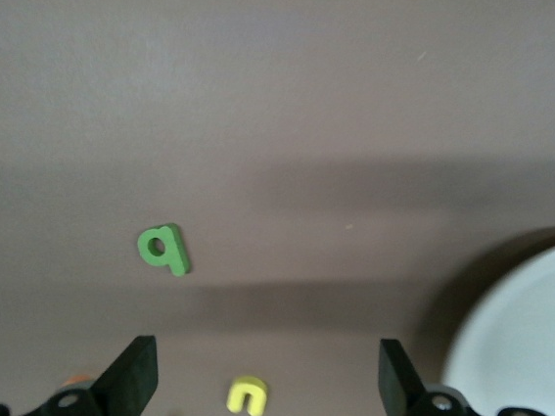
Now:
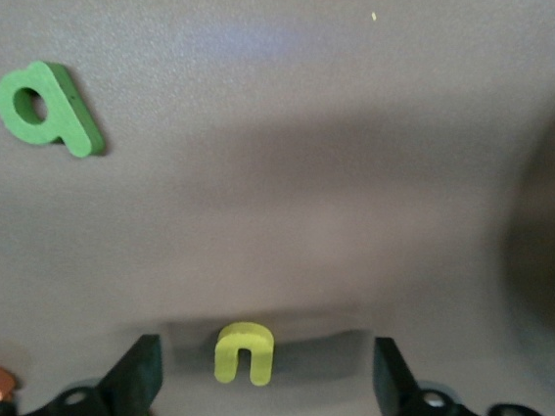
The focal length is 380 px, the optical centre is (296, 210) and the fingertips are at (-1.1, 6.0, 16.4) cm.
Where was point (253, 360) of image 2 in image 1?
[253, 401]
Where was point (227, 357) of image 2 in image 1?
[237, 397]
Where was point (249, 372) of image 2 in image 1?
[250, 408]
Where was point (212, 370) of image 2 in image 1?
[226, 403]
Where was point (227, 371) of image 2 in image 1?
[236, 406]
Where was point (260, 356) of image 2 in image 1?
[258, 400]
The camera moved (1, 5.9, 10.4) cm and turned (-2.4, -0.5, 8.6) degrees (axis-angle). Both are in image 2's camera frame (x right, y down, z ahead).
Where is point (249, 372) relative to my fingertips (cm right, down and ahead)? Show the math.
Same point in image 1: (250, 408)
Lens distortion: small, but the parallax is too slight for a reliable depth
Depth by eye ≈ 16.1 cm
Right of the camera = (x - centre x) * depth / focal length = (249 - 296) * 16.1 / 380 = -2.0 cm
Down from the camera = (y - centre y) * depth / focal length = (372 - 210) * 16.1 / 380 = 6.9 cm
From the fingertips = (right, down, depth) - fingertips = (-2.0, 6.9, 16.1) - (-1.1, 6.0, 16.4) = (-0.9, 0.9, -0.3) cm
Would the fingertips close on that exact spot? yes
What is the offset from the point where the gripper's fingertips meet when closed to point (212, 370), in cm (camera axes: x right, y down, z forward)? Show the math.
Same point in image 1: (226, 403)
Lens distortion: small
Corrected for the turn = (226, 403) rotated by (2.4, 0.5, -8.6) degrees = (259, 391)
Parallax in x = 259 - 212 = 47 px
Pixels from centre = 259 - 296 = -37 px
Depth = (focal length * move right - pixels from centre * move ahead) / parallax = (380 * 1 - (-37) * 10.4) / 47 = (380 - (-384.8)) / 47 = 764.8 / 47 = 16.3 cm
Right of the camera = (x - centre x) * depth / focal length = (212 - 296) * 16.3 / 380 = -3.6 cm
Down from the camera = (y - centre y) * depth / focal length = (370 - 210) * 16.3 / 380 = 6.9 cm
From the fingertips = (right, down, depth) - fingertips = (-3.6, 6.9, 16.3) - (-1.1, 6.0, 16.4) = (-2.5, 0.9, -0.1) cm
Would the fingertips close on that exact spot? maybe
